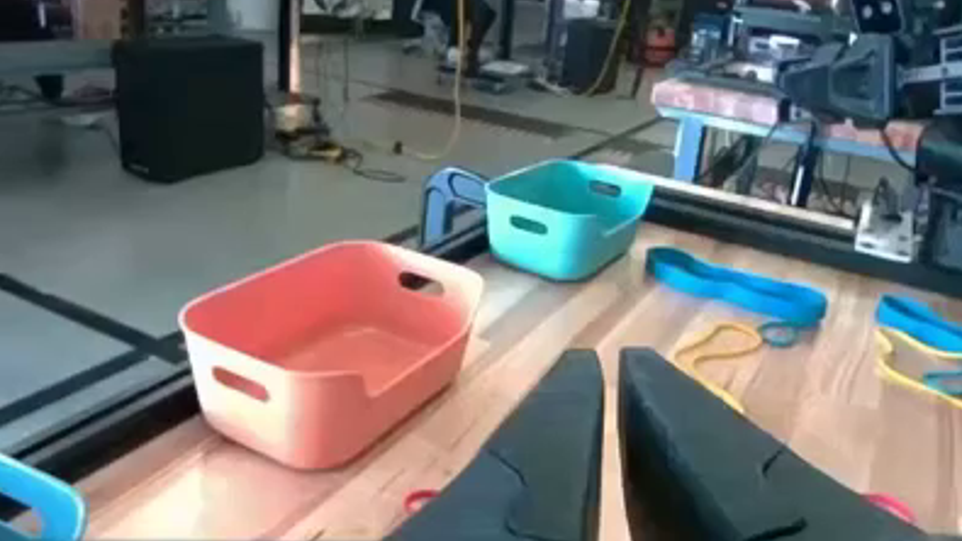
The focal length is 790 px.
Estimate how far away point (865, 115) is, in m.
0.56
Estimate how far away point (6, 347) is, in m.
2.02
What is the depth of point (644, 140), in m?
4.67
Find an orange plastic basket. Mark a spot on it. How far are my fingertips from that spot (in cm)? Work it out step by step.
Where the fingertips would meet: pixel (616, 388), depth ≈ 11.0 cm
Orange plastic basket: pixel (330, 339), depth ≈ 47.5 cm
Ahead = object depth − fingertip depth = 47.5 − 11.0 = 36.5 cm
Right of the fingertips ≈ -13.8 cm
Down from the fingertips ≈ 3.5 cm
Total distance = √(ahead² + right² + down²) = √(36.5² + (-13.8)² + 3.5²) = 39.2 cm
